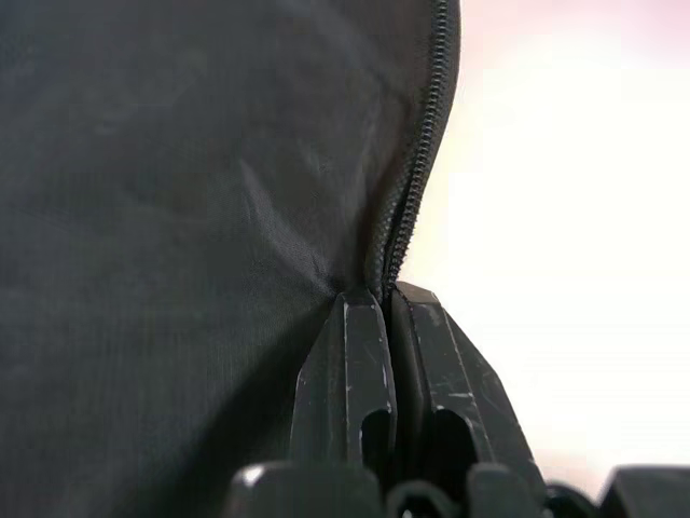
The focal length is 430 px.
Need depth of the spot at pixel (266,118) from the camera. Give it in centimeters. Roughly is fine. Just the number.
Answer: 12
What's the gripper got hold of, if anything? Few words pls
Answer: Zippered edge of dark fabric
Estimate the distance from the camera to the black fabric @ (163,216). Give it in centimeters. Roughly is fine. Just the number.
Answer: 12
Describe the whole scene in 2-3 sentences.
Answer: Dark fabric fills the left side of the view, with a black zipper running down its right edge. Scuffed black gripper jaws at the bottom are closed on that edge, bunching the material into creases. The background on the right is bright and washed out, with nothing distinct in it.
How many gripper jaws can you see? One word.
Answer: Two
